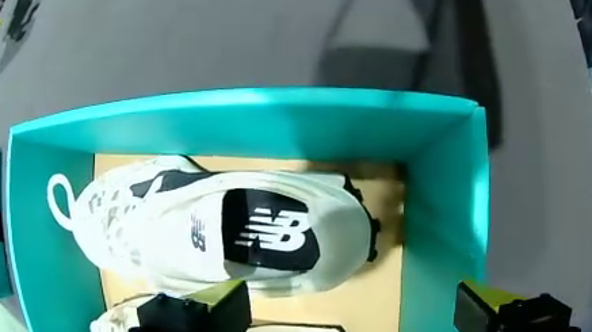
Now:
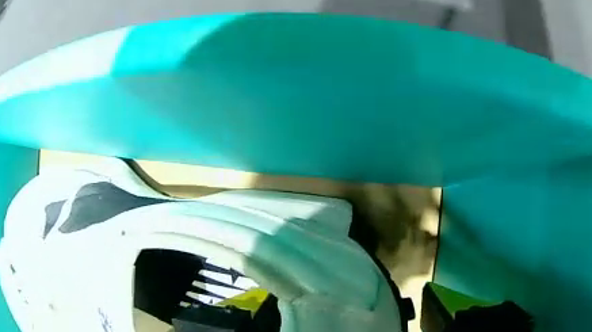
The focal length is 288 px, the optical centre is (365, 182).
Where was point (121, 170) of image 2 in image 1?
[182, 162]
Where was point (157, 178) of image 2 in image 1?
[207, 167]
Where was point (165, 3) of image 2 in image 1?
[201, 41]
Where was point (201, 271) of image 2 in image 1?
[251, 217]
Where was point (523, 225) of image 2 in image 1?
[436, 170]
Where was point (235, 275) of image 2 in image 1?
[274, 216]
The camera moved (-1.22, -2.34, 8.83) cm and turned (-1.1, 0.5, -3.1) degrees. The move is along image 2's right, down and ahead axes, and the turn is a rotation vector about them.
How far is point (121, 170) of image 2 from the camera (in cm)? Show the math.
In image 1: (182, 162)
Lens distortion: too large to triangulate
Depth ≈ 13.5 cm
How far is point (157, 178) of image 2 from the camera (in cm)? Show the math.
In image 1: (207, 167)
Lens distortion: too large to triangulate
Depth ≈ 14.9 cm
